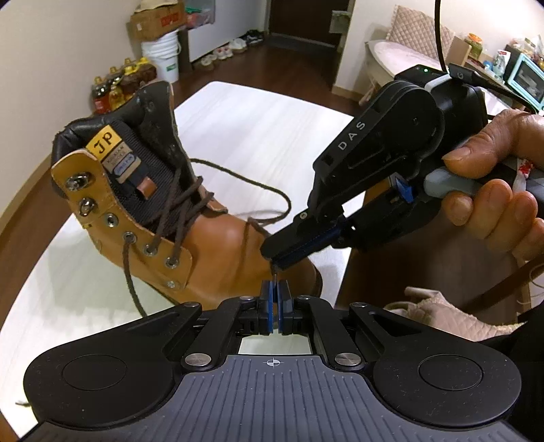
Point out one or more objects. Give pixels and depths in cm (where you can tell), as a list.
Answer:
- tan leather boot (217, 244): 22.7 cm
- dark brown lace (186, 193)

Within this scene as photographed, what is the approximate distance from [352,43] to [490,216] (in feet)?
6.606

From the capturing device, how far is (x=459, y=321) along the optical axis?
1.769 ft

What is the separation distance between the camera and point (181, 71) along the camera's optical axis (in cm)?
196.0

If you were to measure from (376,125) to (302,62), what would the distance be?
2.769 m

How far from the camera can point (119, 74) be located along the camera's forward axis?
4.578ft

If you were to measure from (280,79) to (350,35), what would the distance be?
0.761 m

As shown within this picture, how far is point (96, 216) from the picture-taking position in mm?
165

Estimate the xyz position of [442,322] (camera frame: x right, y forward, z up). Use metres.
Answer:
(0.458, 0.539, -0.268)

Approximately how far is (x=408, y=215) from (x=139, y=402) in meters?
0.204

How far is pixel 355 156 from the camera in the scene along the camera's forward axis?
138 mm

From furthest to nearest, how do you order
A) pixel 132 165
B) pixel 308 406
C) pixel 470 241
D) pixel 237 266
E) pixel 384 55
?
1. pixel 470 241
2. pixel 384 55
3. pixel 237 266
4. pixel 132 165
5. pixel 308 406

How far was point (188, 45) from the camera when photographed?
5.824 ft

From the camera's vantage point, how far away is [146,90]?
0.177m

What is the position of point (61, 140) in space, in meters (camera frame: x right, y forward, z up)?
(-0.198, 0.167, 0.077)

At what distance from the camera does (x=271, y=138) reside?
0.475 metres

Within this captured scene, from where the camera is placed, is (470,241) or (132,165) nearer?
(132,165)

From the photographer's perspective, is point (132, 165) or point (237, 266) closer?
point (132, 165)
